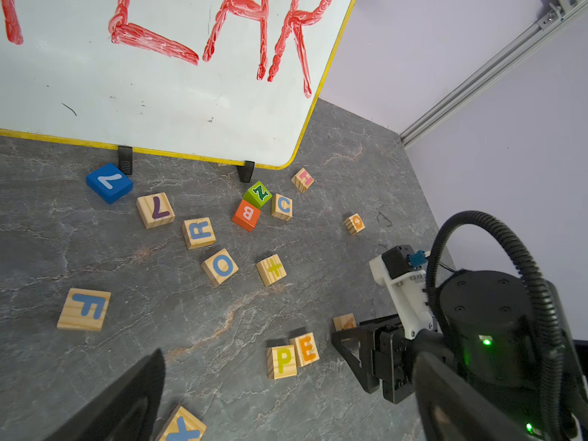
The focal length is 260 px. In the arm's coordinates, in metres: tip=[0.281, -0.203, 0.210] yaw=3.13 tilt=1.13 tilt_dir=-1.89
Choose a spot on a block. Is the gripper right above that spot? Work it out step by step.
Block: at (86, 303)
Spot straight below the gripper: (165, 388)
Error right in the picture ≈ -0.081 m
Error up in the picture ≈ 0.057 m
Picture right, in the arm's axes = (cos(yaw), sin(yaw)) = (cos(3.13), sin(3.13)) = (-1.000, 0.012)
Picture up, in the arm's axes = (-sin(yaw), cos(yaw)) = (-0.012, -1.000)
Move = error right × picture right + error up × picture up = -0.081 × (-1.000, 0.012) + 0.057 × (-0.012, -1.000) = (0.080, -0.058) m
Goal = tip + move = (0.281, -0.203) + (0.080, -0.058) = (0.361, -0.261) m
Length of the move = √(0.080² + (-0.058)²) = 0.099 m
Lined up (within 0.02 m)? 0.099 ≥ 0.02, so no
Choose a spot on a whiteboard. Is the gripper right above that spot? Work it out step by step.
Whiteboard: at (38, 75)
Spot straight below the gripper: (165, 388)
Error right in the picture ≈ -0.169 m
Error up in the picture ≈ 0.214 m
Picture right, in the arm's axes = (cos(yaw), sin(yaw)) = (cos(3.13), sin(3.13)) = (-1.000, 0.012)
Picture up, in the arm's axes = (-sin(yaw), cos(yaw)) = (-0.012, -1.000)
Move = error right × picture right + error up × picture up = -0.169 × (-1.000, 0.012) + 0.214 × (-0.012, -1.000) = (0.166, -0.216) m
Goal = tip + move = (0.281, -0.203) + (0.166, -0.216) = (0.447, -0.419) m
Length of the move = √(0.166² + (-0.216)²) = 0.272 m
Lined up (within 0.02 m)? 0.272 ≥ 0.02, so no
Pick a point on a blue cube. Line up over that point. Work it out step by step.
Blue cube: at (109, 183)
Spot straight below the gripper: (165, 388)
Error right in the picture ≈ -0.099 m
Error up in the picture ≈ 0.171 m
Picture right, in the arm's axes = (cos(yaw), sin(yaw)) = (cos(3.13), sin(3.13)) = (-1.000, 0.012)
Picture up, in the arm's axes = (-sin(yaw), cos(yaw)) = (-0.012, -1.000)
Move = error right × picture right + error up × picture up = -0.099 × (-1.000, 0.012) + 0.171 × (-0.012, -1.000) = (0.097, -0.172) m
Goal = tip + move = (0.281, -0.203) + (0.097, -0.172) = (0.378, -0.375) m
Length of the move = √(0.097² + (-0.172)²) = 0.197 m
Already lined up (within 0.02 m)? 0.197 ≥ 0.02, so no
